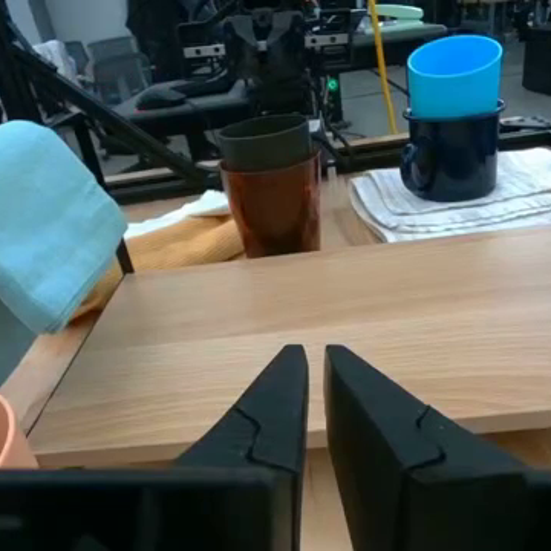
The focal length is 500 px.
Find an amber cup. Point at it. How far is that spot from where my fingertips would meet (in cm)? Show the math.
Where the fingertips would meet: pixel (320, 363), depth ≈ 10.9 cm
Amber cup: pixel (271, 193), depth ≈ 40.3 cm
Ahead = object depth − fingertip depth = 40.3 − 10.9 = 29.4 cm
Right of the fingertips ≈ -1.1 cm
Down from the fingertips ≈ -8.8 cm
Total distance = √(ahead² + right² + down²) = √(29.4² + (-1.1)² + (-8.8)²) = 30.7 cm
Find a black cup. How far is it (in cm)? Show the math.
Position in the image: (449, 167)
Opposite edges: (404, 150), (496, 150)
Size in the image = 496 − 404 = 92 px
Real size ≈ 9.3 cm
Distance from the camera = focal length × real size / size in the image = 500 × 9.3 / 92 = 50.5 cm
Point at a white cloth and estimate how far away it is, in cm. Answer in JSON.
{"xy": [550, 190], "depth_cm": 51.1}
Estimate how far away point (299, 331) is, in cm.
31.5
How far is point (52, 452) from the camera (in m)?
0.25
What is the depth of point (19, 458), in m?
0.15
